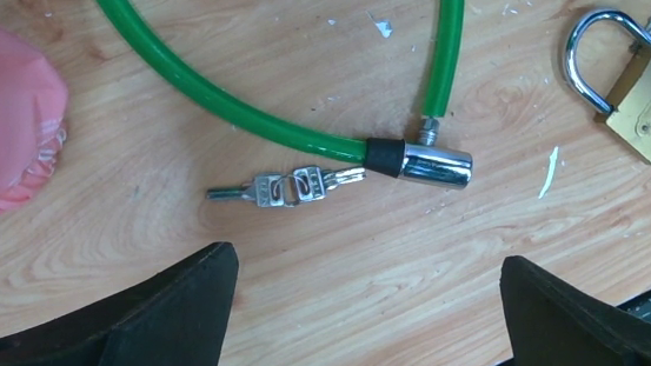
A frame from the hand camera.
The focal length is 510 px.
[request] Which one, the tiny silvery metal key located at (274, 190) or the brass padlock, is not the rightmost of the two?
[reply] The tiny silvery metal key
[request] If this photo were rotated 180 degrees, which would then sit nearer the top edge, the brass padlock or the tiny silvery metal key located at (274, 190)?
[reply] The tiny silvery metal key
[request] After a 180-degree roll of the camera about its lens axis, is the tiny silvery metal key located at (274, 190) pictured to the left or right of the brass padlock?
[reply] Right
